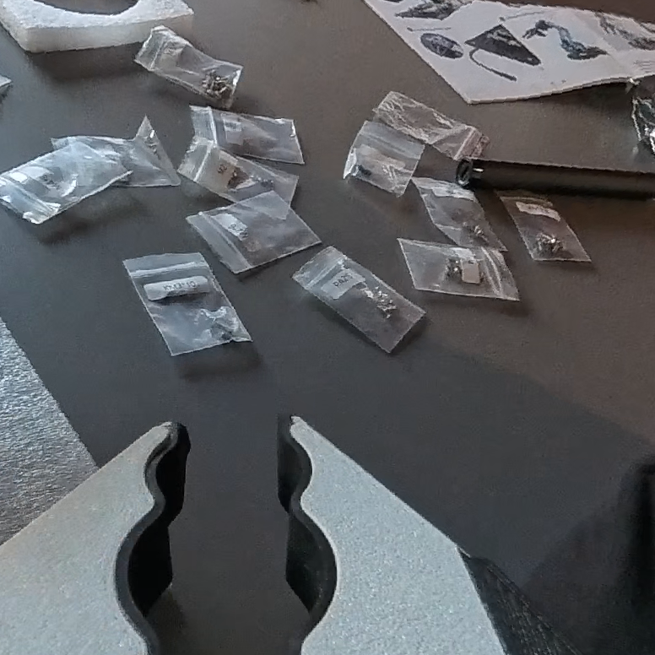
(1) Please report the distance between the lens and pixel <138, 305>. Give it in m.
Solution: 0.30 m.
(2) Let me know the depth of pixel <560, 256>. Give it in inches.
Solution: 17 in.
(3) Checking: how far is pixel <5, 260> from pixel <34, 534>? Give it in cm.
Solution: 24 cm.
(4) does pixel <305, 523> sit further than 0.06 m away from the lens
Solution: Yes.
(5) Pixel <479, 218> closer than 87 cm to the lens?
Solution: Yes.
